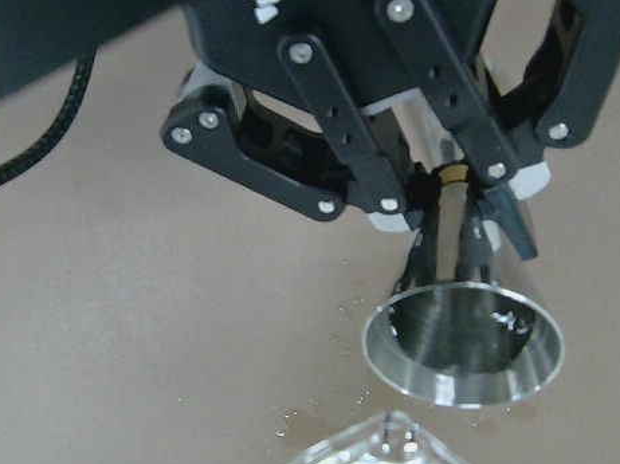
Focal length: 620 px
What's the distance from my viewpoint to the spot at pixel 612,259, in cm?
30.9 cm
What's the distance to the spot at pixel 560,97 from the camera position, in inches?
5.7 in
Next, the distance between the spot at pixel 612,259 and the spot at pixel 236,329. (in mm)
212 mm
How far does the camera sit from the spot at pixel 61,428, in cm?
44.2 cm
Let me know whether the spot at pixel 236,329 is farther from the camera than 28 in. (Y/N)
N
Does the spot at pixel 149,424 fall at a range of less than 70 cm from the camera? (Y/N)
Y
